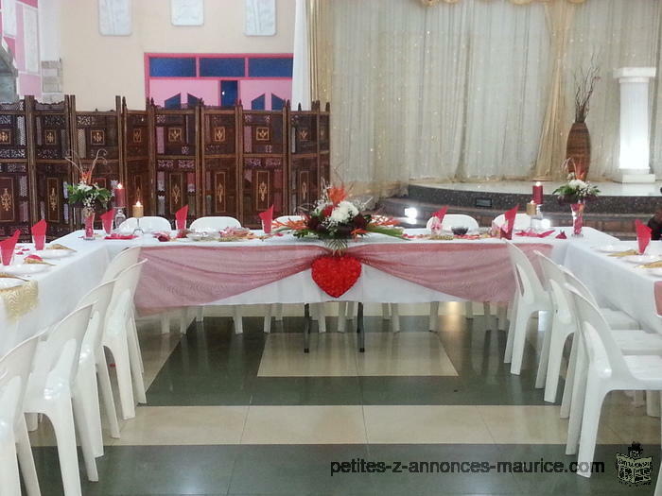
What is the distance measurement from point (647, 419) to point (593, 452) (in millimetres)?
854

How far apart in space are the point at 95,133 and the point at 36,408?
513cm

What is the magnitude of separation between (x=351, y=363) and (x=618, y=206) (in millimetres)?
5382

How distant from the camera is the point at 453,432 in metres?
4.41

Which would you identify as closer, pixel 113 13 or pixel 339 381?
pixel 339 381

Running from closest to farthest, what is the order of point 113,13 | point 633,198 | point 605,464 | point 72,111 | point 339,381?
point 605,464 < point 339,381 < point 72,111 < point 633,198 < point 113,13

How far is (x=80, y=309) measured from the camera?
3539 mm

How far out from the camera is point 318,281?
18.4ft

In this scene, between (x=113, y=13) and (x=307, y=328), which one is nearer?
(x=307, y=328)

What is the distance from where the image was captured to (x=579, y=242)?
19.1 ft

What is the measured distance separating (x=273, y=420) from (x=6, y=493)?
1.75m

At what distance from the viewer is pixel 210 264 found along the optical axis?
570 cm

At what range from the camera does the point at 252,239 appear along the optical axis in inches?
234

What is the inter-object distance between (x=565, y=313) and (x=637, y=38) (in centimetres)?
840

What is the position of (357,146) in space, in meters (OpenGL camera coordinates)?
(0.36, 1.36, -11.99)

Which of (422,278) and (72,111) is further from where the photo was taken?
(72,111)

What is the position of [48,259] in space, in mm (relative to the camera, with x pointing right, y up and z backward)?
(-1606, -65, -5074)

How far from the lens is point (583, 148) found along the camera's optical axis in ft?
37.4

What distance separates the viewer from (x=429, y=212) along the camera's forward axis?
10.8 m

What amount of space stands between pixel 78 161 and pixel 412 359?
4002mm

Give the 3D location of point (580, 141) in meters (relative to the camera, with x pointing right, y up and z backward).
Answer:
(3.19, 1.37, -11.40)

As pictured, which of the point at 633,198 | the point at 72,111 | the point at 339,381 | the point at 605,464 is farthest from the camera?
the point at 633,198

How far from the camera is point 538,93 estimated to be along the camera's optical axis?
1227 centimetres
